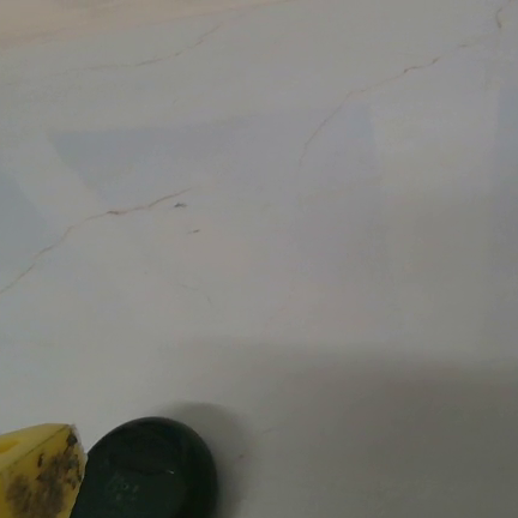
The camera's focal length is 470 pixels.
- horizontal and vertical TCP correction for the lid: left: 5.0cm and down: 5.3cm
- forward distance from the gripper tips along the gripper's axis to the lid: 2.6cm
